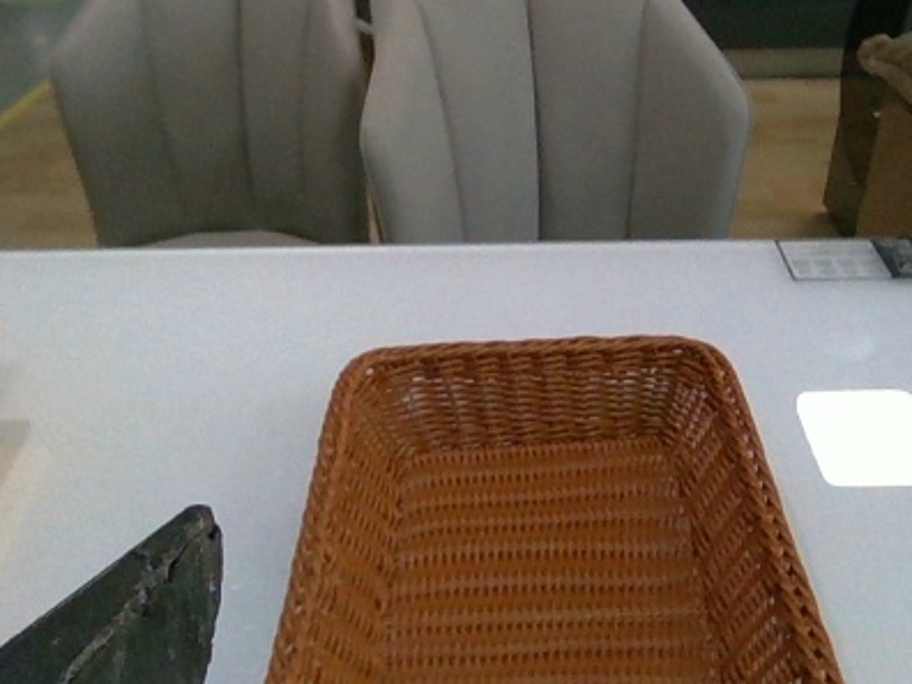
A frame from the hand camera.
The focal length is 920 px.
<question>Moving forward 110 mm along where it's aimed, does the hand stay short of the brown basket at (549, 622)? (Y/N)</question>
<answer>Y</answer>
